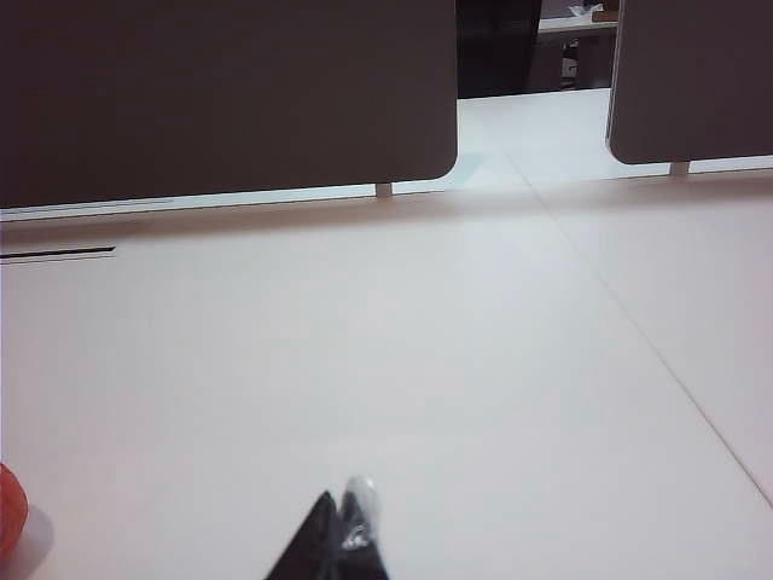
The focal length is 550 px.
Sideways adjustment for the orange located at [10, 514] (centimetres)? 17.7 centimetres to the left.
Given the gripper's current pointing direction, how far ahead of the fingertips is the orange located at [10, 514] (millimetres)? 101 millimetres along the approach axis.
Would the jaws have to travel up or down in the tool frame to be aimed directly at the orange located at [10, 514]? The gripper should go down.
